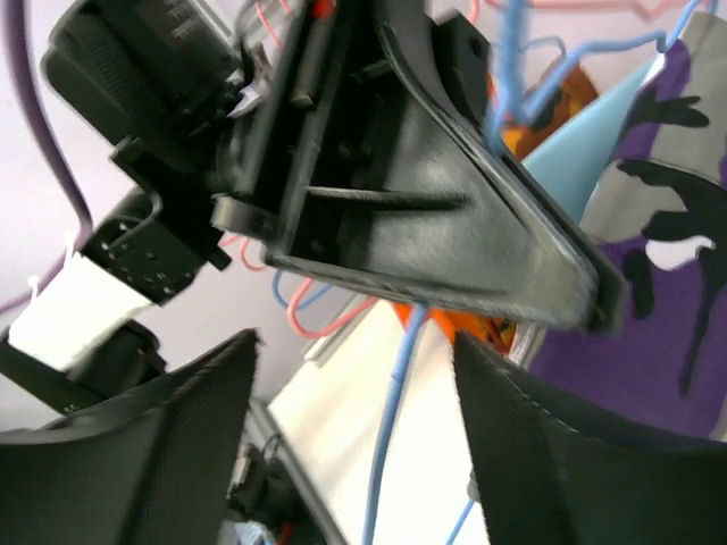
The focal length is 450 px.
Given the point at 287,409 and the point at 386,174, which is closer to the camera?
the point at 386,174

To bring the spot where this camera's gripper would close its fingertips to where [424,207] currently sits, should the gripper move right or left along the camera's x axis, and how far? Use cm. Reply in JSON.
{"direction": "right", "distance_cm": 1.9}

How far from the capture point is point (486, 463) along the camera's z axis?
10.7cm

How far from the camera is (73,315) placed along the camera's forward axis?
0.32 m

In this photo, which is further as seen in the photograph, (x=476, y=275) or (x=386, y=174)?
(x=386, y=174)

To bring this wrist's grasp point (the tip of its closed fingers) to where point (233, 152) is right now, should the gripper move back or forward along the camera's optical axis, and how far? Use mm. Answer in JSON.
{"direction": "forward", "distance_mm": 39}

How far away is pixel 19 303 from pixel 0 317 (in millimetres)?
32

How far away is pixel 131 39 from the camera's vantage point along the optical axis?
0.541ft

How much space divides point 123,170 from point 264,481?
538mm

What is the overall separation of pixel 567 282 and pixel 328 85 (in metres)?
0.09

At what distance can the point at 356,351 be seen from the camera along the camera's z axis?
0.82 m

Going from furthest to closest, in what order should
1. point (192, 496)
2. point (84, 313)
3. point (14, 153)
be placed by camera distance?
1. point (14, 153)
2. point (84, 313)
3. point (192, 496)

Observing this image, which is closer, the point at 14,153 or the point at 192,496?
the point at 192,496

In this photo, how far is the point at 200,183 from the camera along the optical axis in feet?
0.73

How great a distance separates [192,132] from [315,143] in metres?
0.10

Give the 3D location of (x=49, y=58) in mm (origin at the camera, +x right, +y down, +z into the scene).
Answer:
(-124, -86, 174)

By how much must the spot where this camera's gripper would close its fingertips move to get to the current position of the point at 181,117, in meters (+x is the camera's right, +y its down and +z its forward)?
(-0.071, -0.086, 0.033)

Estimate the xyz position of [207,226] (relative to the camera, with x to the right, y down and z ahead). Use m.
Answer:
(-0.081, -0.026, 0.229)

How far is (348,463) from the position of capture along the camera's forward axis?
0.66 m

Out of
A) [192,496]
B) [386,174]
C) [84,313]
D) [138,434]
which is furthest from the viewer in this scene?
[84,313]

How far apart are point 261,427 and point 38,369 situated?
51.0 cm

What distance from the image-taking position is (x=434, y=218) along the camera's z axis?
106 mm

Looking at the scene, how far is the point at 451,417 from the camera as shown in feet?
1.96

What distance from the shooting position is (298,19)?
0.448ft

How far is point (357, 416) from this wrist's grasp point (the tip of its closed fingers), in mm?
598

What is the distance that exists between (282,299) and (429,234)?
813 millimetres

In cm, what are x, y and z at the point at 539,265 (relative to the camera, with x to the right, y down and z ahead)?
(3.4, -0.2, 8.6)
